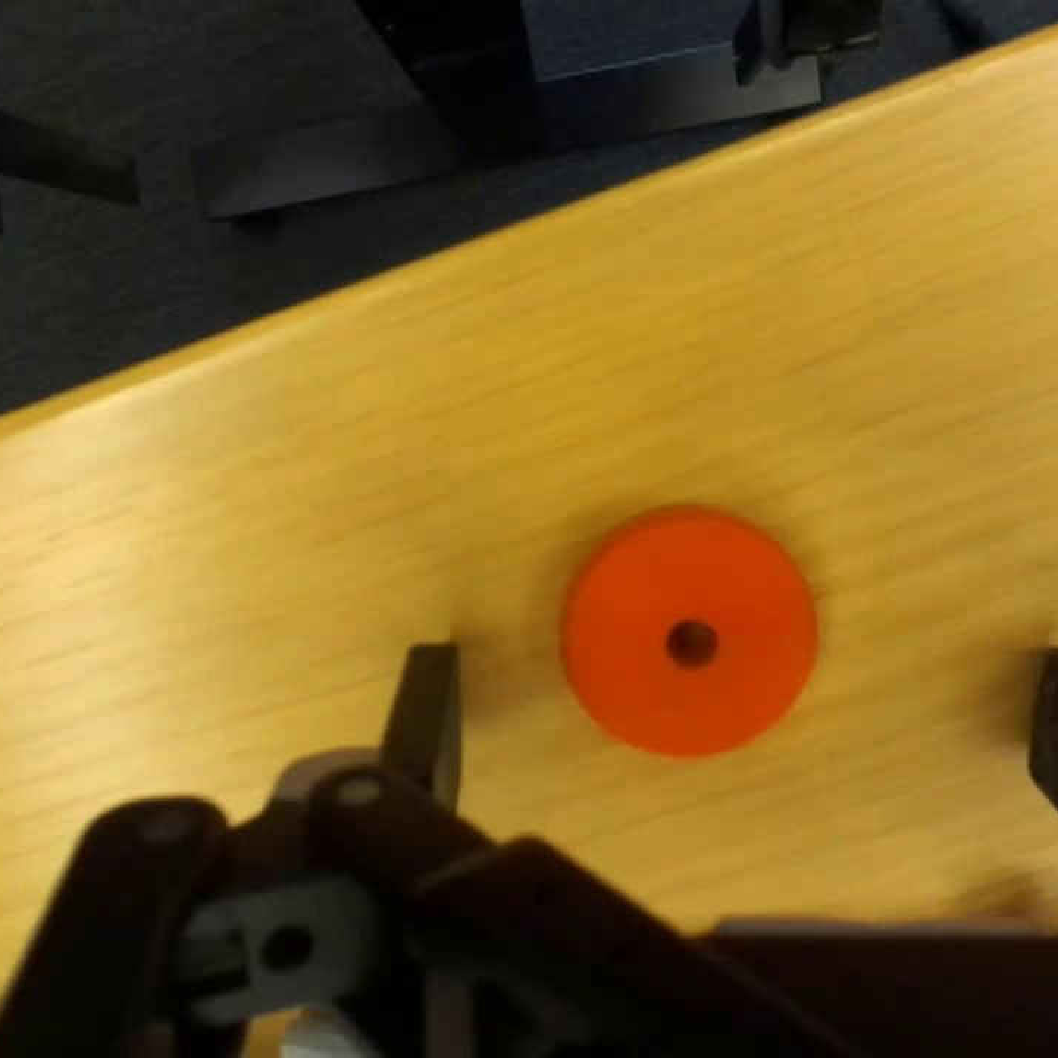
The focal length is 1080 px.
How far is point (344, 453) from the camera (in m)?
0.159
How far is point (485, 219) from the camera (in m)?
1.113
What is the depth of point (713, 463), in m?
0.158
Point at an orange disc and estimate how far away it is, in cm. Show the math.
Pixel: (691, 622)
Edges: (576, 577), (801, 690)
Span in pixels = √((801 − 576)² + (690 − 577)²) = 252 px
Physical span ≈ 3.6 cm
Depth = focal length × physical span ÷ span in pixels = 1080 × 3.6 ÷ 252 = 15.4 cm
